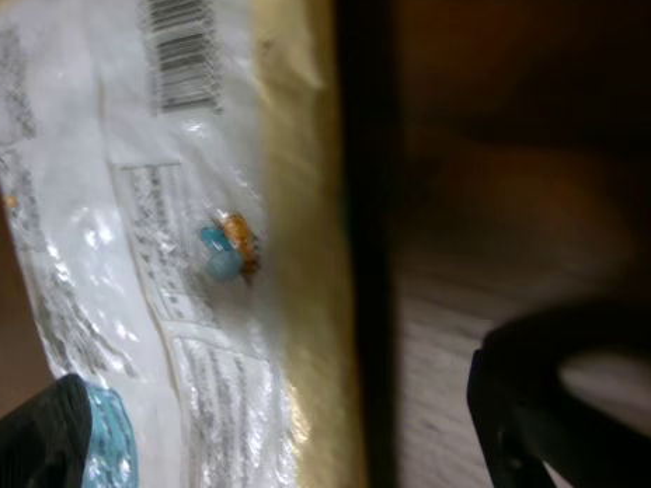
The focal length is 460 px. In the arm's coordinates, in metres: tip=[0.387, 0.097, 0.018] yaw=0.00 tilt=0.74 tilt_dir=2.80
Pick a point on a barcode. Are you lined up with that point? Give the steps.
Barcode: pixel (171, 55)
Spot straight below the gripper: (292, 382)
Error right in the image: about -0.026 m
Error up in the image: about 0.071 m
Image right, in the arm's axes = (cos(yaw), sin(yaw)) = (cos(0.00), sin(0.00)) = (1.000, 0.000)
Image up, in the arm's axes = (-sin(yaw), cos(yaw)) = (0.000, 1.000)
Move = error right * image right + error up * image up = -0.026 * (1.000, 0.000) + 0.071 * (0.000, 1.000) = (-0.026, 0.071) m
New position = tip + move = (0.387, 0.097) + (-0.026, 0.071) = (0.361, 0.168) m
Length of the move = sqrt((-0.026)^2 + 0.071^2) = 0.076 m
Lined up (within 0.02 m)? 0.076 >= 0.02, so no
